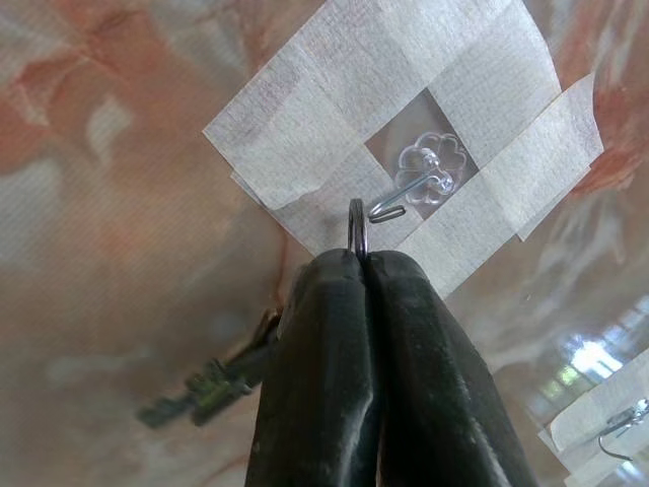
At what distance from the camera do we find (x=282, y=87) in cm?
10.2

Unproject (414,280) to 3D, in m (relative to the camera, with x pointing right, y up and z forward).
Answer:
(0.017, -0.008, 0.078)

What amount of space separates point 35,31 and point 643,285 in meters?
0.23

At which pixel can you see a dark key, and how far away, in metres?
(204, 391), 0.140 metres

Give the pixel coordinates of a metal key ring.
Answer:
[357,224]

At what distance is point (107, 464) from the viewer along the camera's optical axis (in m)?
0.15

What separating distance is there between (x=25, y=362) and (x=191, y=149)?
0.262 feet

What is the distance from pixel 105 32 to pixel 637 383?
0.934ft

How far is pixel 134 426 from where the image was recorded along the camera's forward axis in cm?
14.1

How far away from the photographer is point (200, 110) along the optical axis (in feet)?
0.33

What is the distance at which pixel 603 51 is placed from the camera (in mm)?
121

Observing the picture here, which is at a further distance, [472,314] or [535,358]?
[535,358]

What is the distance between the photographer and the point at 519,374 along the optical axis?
0.19 m

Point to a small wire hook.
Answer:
(398,196)

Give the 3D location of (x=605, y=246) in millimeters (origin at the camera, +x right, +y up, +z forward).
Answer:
(113, -2, 163)

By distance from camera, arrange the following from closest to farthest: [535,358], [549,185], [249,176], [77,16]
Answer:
[77,16] → [249,176] → [549,185] → [535,358]

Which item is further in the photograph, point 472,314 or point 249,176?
point 472,314

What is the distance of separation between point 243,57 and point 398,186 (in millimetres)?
56

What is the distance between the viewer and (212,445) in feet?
0.51

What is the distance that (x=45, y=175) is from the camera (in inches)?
3.80
